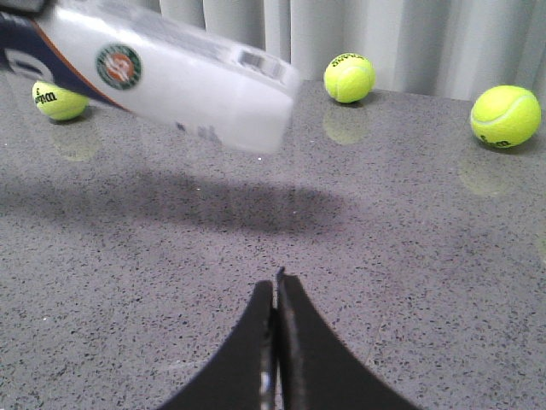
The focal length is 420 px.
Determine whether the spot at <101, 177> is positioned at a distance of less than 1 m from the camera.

Yep

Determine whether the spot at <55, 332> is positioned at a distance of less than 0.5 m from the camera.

Yep

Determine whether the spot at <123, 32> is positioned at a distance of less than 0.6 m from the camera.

Yep

